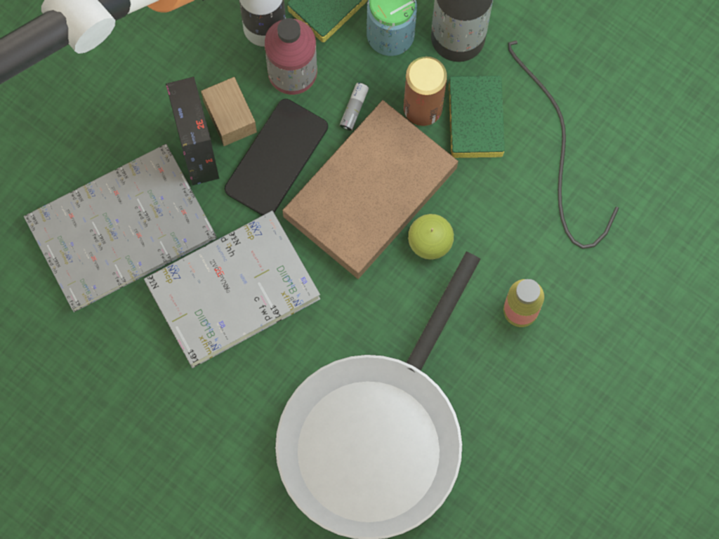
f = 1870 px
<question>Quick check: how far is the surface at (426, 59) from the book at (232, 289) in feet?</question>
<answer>Best guess: 1.3 ft.</answer>
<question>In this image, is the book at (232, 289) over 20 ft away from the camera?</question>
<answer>No</answer>
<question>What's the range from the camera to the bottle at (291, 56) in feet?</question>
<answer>Its depth is about 8.1 ft.</answer>
